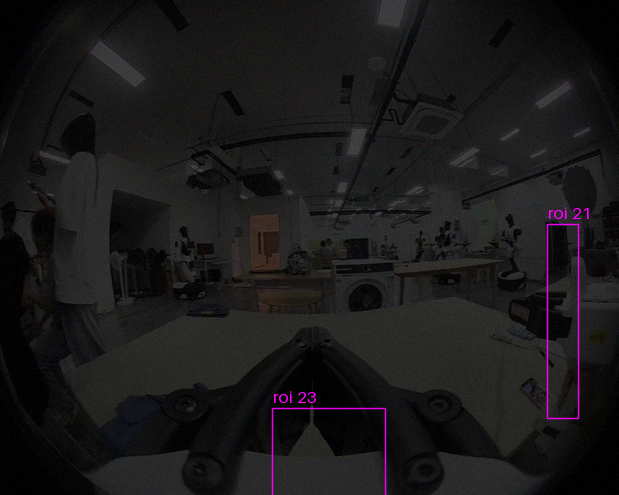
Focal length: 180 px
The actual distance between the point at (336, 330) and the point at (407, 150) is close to 8.78 m.
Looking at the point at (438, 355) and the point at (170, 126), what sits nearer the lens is the point at (438, 355).
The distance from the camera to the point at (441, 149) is 5.57 m.
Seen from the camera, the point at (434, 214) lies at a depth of 6.14 m.
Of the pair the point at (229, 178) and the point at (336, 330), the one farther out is the point at (229, 178).
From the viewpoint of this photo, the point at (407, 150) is 6.83 m away.
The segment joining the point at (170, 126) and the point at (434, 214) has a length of 10.43 m.
